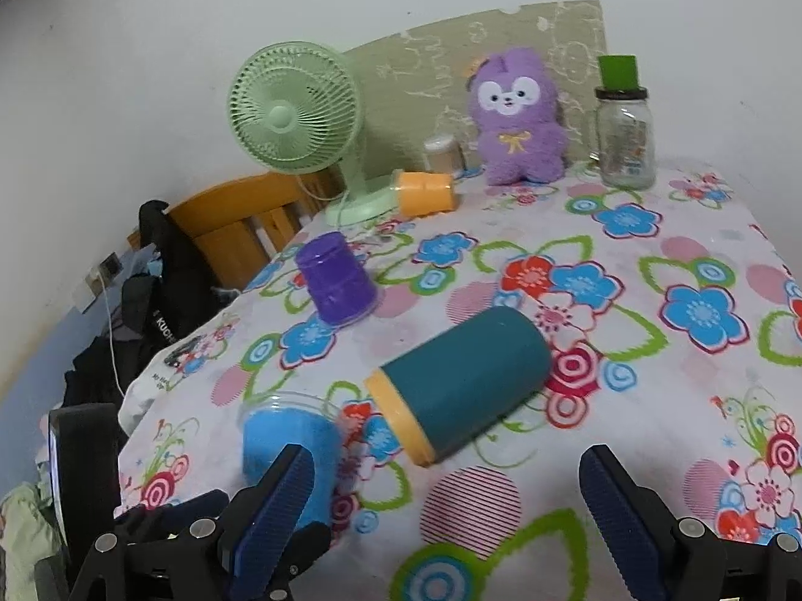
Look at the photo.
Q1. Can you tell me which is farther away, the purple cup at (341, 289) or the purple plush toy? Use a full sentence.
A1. In terms of distance to the camera, between the purple cup at (341, 289) and the purple plush toy the larger belongs to the purple plush toy.

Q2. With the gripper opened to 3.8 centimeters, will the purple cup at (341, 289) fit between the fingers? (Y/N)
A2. N

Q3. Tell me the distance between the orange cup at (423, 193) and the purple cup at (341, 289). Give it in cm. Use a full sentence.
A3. The Euclidean distance from the orange cup at (423, 193) to the purple cup at (341, 289) measures 21.7 centimeters.

